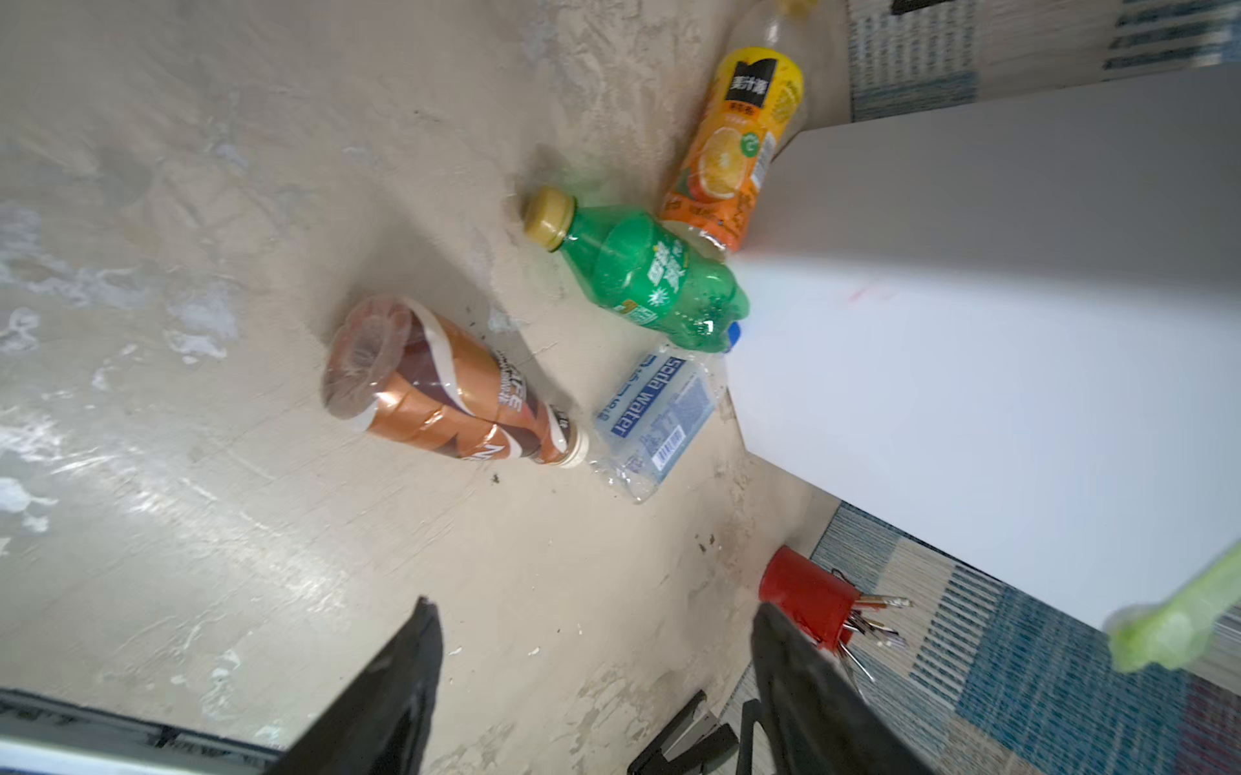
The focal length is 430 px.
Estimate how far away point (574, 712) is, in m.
0.426
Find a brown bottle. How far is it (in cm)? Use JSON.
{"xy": [443, 389], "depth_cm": 18.6}
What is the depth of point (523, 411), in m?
0.229
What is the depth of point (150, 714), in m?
0.202
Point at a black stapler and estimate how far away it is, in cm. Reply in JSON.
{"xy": [686, 738], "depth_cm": 58.3}
